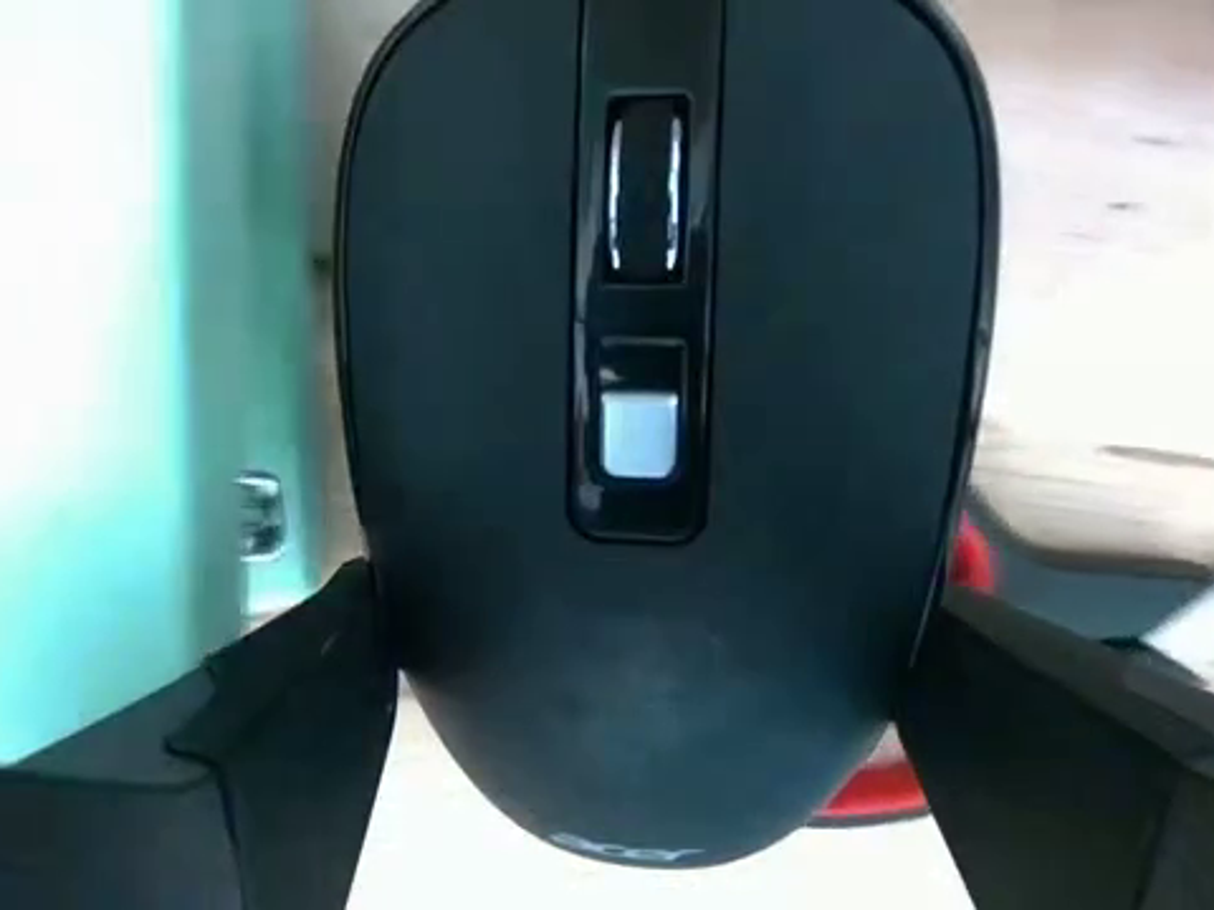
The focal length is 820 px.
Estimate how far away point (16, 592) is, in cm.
8.8
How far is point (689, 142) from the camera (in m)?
0.07
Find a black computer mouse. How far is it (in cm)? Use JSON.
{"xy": [658, 403], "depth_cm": 7.8}
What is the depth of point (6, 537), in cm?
8.7
